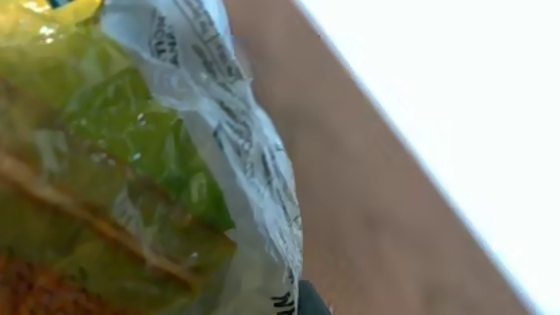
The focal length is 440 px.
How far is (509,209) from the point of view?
16.33 inches

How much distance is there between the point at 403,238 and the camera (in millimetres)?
392

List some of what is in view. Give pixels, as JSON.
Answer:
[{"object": "green-yellow snack wrapper", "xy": [117, 148]}]

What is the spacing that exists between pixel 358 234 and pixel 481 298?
168 mm

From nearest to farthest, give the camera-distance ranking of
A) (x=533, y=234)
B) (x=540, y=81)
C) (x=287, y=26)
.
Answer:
(x=540, y=81)
(x=287, y=26)
(x=533, y=234)

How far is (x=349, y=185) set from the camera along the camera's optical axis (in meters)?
0.373

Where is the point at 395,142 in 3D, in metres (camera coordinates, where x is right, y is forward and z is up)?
(0.111, 0.421, 0.015)

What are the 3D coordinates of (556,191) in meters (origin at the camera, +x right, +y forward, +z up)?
(0.240, 0.376, -0.030)

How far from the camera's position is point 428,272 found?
40.0 cm

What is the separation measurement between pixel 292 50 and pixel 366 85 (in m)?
0.086

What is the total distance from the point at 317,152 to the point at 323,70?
0.080 m

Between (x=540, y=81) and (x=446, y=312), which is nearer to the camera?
(x=540, y=81)

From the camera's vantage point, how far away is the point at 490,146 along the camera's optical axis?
0.385 m

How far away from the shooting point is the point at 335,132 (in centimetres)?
38.0

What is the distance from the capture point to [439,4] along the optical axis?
33.5cm

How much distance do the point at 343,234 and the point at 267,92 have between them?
130 millimetres

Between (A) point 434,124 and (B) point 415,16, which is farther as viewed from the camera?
(A) point 434,124

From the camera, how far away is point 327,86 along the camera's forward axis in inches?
15.33
